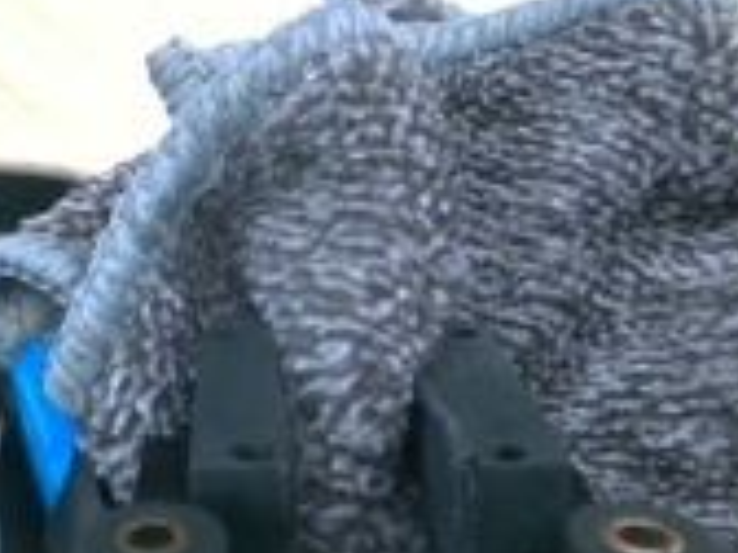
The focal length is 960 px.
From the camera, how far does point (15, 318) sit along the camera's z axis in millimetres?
92

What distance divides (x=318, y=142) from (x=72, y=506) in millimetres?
42

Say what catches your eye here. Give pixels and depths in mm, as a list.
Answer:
- grey cloth (621, 309): 119 mm

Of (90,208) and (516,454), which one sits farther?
(90,208)

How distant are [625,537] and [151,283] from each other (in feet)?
0.155

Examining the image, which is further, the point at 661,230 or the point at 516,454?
the point at 661,230

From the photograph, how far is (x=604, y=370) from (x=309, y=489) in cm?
4.5

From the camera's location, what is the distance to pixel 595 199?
0.116 metres

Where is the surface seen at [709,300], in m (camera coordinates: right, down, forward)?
(0.039, 0.003, 0.117)

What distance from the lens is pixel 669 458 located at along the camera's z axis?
106 millimetres

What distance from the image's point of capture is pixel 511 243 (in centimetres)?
11.3

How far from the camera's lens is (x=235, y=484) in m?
0.072

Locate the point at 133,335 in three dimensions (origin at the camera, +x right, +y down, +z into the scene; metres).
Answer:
(-0.022, 0.006, 0.089)

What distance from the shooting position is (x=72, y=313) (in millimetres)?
88

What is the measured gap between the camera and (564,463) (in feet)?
0.246

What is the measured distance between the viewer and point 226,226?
95 millimetres

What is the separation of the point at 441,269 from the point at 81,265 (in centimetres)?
3.6
